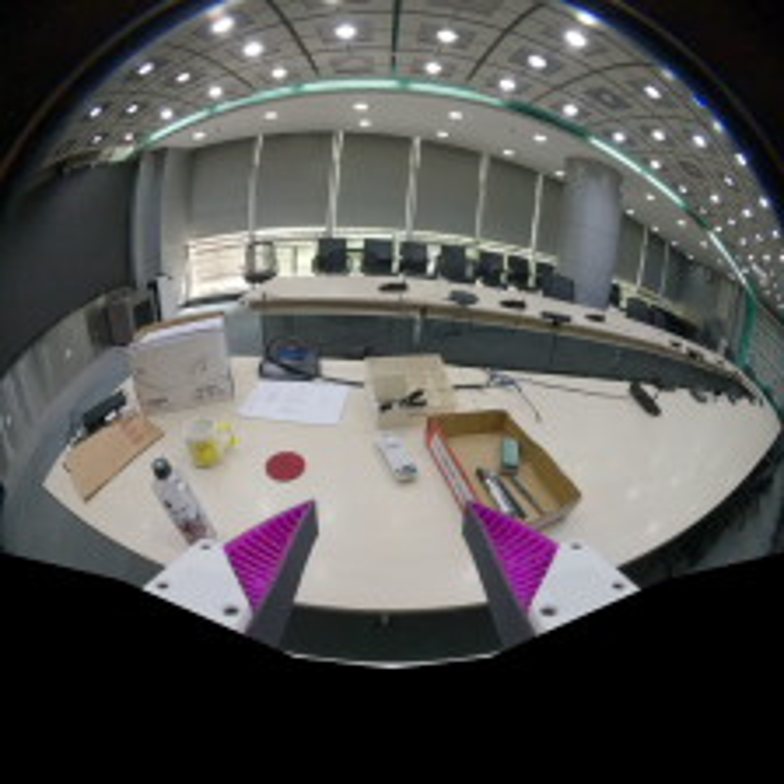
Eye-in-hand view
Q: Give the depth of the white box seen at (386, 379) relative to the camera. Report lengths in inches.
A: Roughly 32.8 inches.
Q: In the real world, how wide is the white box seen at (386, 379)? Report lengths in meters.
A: Roughly 0.217 meters.
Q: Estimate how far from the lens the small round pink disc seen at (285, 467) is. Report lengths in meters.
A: Roughly 0.624 meters.
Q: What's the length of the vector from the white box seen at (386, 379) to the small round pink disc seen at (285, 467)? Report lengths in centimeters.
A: Roughly 36.0 centimeters.
